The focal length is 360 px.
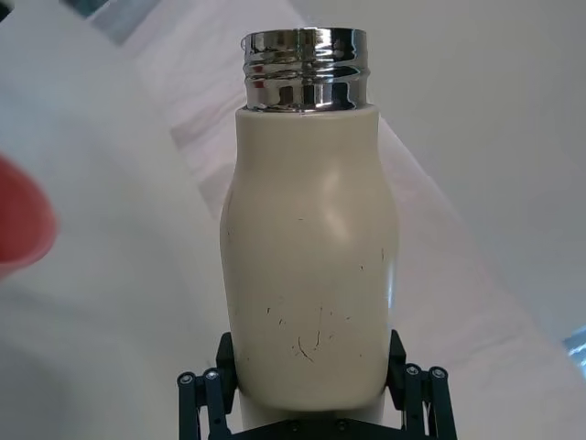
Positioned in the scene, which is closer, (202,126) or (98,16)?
(202,126)

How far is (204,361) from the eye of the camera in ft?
1.12

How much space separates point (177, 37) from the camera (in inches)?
29.18

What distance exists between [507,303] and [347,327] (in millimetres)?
421

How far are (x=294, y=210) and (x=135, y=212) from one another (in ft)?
1.09

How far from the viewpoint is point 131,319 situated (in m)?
0.29

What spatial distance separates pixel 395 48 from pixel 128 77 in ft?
1.53

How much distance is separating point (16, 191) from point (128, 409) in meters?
0.16

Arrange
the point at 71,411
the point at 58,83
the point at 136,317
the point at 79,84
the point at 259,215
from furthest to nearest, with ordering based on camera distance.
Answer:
the point at 79,84
the point at 58,83
the point at 136,317
the point at 71,411
the point at 259,215

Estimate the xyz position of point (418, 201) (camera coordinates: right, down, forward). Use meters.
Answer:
(0.178, -0.036, 0.523)

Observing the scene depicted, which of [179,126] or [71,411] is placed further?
[179,126]

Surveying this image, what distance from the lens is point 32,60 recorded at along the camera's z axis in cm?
39.4

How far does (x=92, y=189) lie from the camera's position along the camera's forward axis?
0.35m

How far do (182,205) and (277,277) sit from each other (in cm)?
41.6

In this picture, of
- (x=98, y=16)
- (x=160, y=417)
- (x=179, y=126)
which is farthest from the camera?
(x=98, y=16)

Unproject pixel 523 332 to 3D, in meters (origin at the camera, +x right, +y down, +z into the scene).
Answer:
(0.284, 0.133, 0.447)

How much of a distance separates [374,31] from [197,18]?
0.36m

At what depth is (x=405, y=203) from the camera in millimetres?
528

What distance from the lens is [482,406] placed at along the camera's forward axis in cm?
44.7

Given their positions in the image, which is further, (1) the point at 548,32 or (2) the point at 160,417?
(1) the point at 548,32

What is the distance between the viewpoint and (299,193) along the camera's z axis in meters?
0.11

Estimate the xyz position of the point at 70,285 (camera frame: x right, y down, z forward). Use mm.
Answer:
(-165, 44, 261)

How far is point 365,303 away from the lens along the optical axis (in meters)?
0.13
